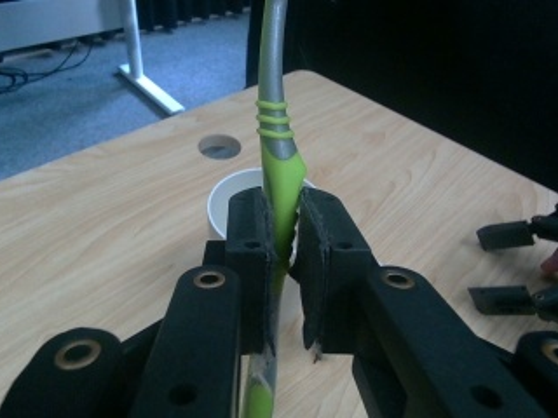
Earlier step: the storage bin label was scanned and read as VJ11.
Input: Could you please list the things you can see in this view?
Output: I can see a green and grey toothbrush-like object, black gripper fingers, a white cup, a wooden table with a round hole, and a blue carpet with some cables.
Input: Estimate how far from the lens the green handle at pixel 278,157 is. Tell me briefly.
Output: Somewhere near 10.0cm.
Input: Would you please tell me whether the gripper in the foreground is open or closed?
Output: Closed around an object
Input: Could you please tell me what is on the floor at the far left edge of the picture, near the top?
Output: Some dark cables
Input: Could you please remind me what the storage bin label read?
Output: VJ11
